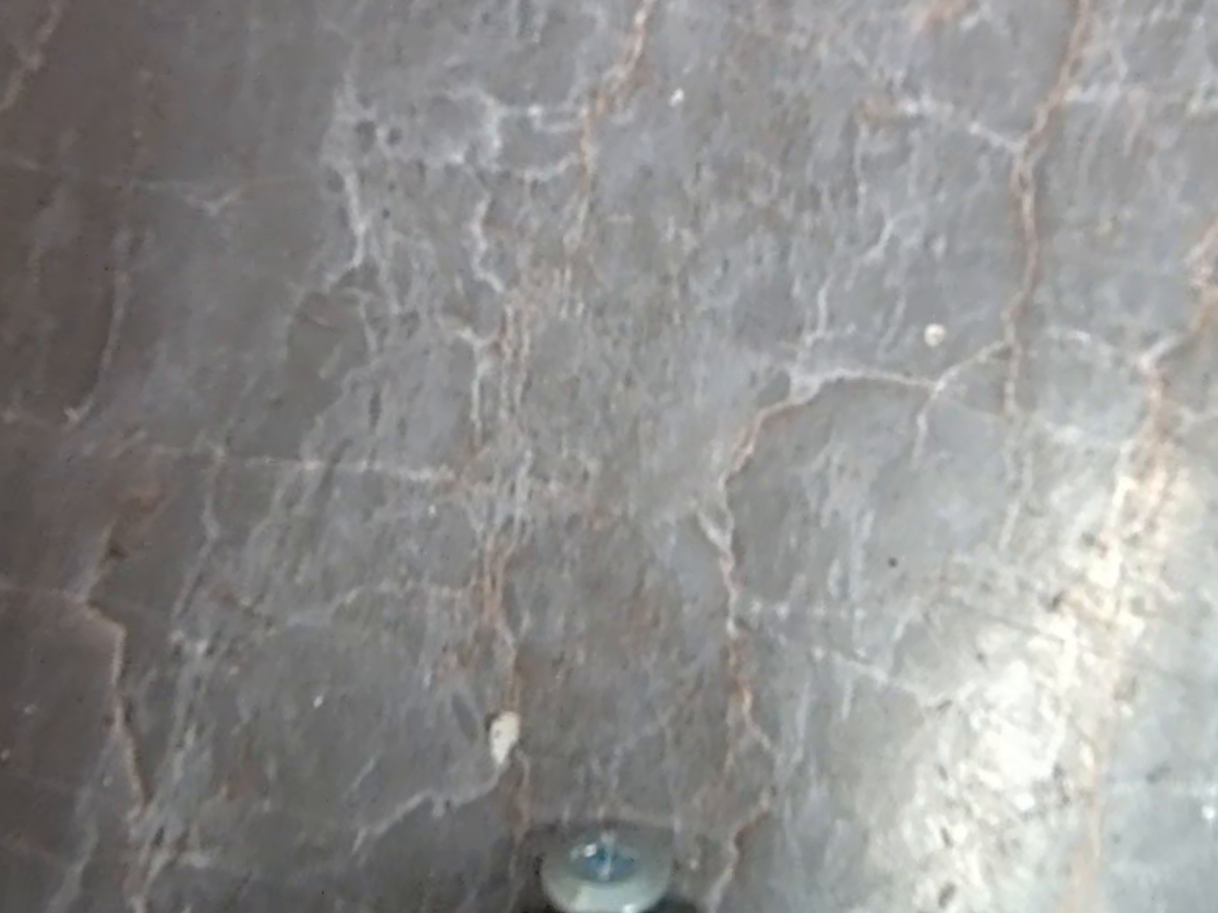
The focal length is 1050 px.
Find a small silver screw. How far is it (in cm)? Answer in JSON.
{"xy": [602, 876], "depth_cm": 9.5}
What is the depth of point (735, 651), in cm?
9.8
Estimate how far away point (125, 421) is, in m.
0.098
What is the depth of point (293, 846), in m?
0.097
